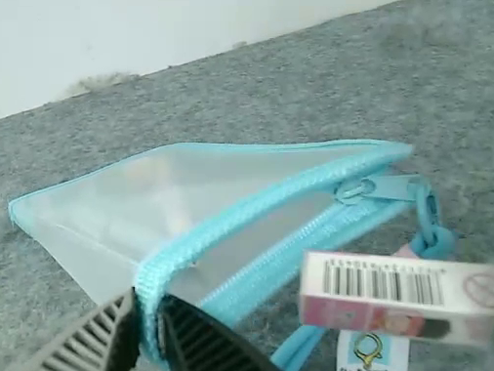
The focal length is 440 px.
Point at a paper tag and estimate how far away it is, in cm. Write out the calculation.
Pixel: (372, 360)
Edge pixels: (337, 359), (407, 363)
Size in pixels = sqrt((407 - 337)**2 + (363 - 359)**2) = 70 px
Actual size ~ 3.0 cm
Depth = focal length * actual size / size in pixels = 440 * 3.0 / 70 = 18.9 cm
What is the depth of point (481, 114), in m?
0.322
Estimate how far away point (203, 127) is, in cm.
36.9
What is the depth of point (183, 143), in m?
0.354
